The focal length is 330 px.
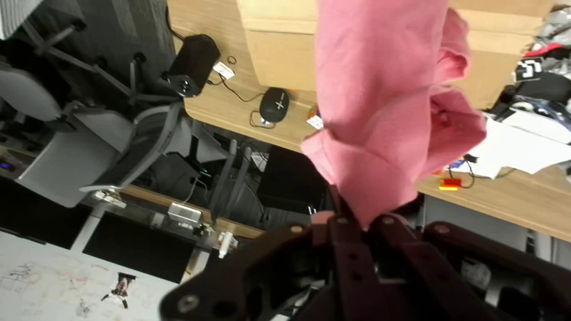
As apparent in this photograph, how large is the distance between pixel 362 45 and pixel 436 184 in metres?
1.354

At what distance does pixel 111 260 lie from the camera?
2.697 m

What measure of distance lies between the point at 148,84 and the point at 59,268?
1755 mm

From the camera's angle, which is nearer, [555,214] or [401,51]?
[401,51]

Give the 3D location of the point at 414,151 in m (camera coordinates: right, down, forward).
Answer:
(0.058, -0.005, 0.149)

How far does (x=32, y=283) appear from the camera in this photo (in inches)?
106.77

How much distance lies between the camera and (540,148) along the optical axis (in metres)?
0.974

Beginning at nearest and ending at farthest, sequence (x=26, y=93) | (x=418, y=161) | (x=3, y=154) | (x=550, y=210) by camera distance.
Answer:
1. (x=418, y=161)
2. (x=550, y=210)
3. (x=26, y=93)
4. (x=3, y=154)

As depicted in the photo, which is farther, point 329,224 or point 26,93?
point 26,93

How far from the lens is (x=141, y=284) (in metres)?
2.923

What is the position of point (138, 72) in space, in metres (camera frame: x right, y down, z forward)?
(-1.071, -0.648, 2.354)

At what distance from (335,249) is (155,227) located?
3.098m

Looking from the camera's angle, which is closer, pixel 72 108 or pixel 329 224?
pixel 329 224

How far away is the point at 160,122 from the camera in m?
1.914

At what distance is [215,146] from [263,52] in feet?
4.645

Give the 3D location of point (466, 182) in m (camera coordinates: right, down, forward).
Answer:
(0.719, 0.081, 1.309)

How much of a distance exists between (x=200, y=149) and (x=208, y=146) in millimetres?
62

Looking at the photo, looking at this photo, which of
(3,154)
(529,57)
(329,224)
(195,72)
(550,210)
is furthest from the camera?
(3,154)

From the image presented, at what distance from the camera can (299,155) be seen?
8.988ft

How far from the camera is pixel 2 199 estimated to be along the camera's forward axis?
262.9cm

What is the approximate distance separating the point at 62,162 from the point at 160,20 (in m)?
1.141

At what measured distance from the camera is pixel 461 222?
1605 mm

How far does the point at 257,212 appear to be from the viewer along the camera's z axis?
3.235 meters
